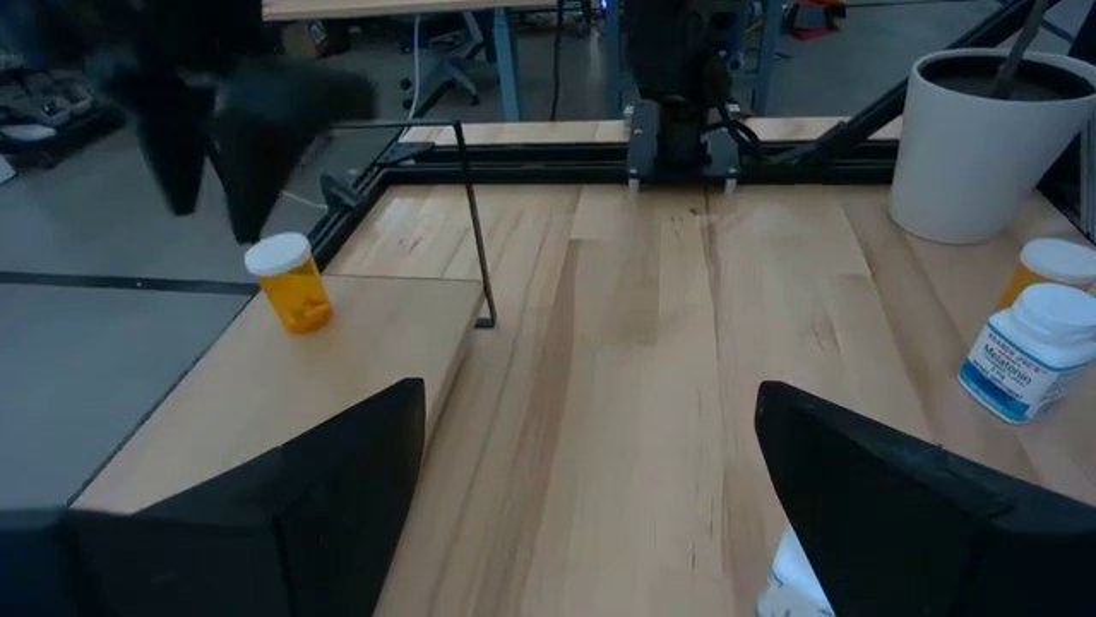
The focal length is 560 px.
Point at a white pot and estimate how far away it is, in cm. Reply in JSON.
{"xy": [980, 148], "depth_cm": 45.3}
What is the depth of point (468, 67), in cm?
357.3
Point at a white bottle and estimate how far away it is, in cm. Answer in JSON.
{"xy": [1033, 352], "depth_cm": 33.2}
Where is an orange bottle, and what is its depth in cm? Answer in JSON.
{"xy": [279, 263], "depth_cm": 38.3}
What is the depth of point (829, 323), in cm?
45.2
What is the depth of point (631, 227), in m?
0.585
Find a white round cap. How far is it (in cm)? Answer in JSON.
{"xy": [1055, 307], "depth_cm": 32.5}
